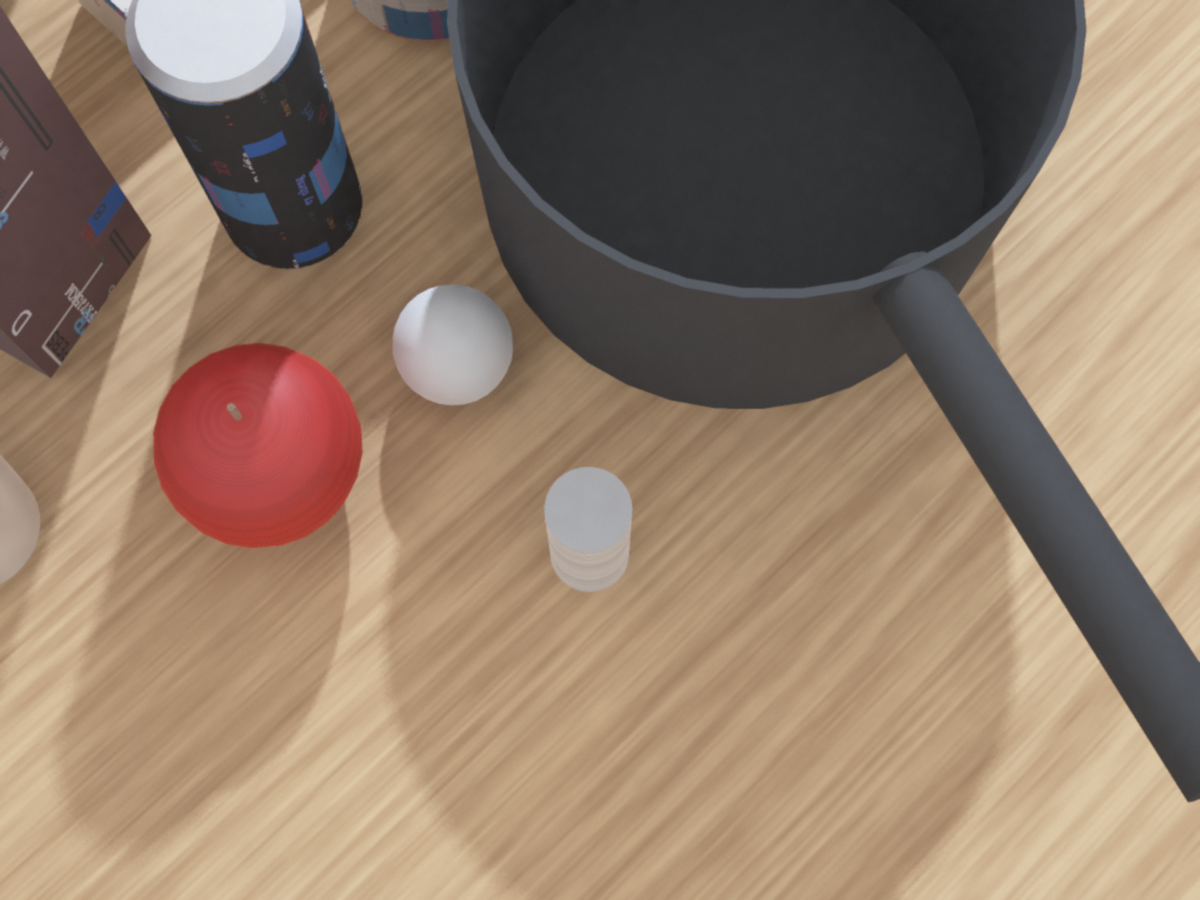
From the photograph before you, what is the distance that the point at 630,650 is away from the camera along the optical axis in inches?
21.64

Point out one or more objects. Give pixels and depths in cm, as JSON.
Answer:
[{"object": "cylinder", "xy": [588, 528], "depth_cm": 49.7}]

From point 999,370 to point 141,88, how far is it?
1.164 feet

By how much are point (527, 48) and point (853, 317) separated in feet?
0.65

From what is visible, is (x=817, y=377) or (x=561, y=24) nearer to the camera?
(x=817, y=377)

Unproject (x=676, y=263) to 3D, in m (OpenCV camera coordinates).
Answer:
(0.029, -0.070, 0.587)

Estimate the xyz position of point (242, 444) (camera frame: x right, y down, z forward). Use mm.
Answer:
(-115, -2, 505)

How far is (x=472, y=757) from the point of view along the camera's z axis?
21.23 inches

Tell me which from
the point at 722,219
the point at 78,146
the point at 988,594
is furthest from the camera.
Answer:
the point at 722,219

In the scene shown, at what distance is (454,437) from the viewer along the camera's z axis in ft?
1.88

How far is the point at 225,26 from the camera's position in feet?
1.54

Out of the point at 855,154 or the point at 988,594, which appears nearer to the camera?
the point at 988,594

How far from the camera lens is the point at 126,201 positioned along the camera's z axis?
1.850ft

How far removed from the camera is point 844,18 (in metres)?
0.62

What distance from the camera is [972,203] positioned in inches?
23.38

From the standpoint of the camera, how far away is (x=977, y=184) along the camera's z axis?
0.60 metres

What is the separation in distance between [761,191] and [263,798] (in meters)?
0.28

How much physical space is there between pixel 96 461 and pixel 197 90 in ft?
0.54
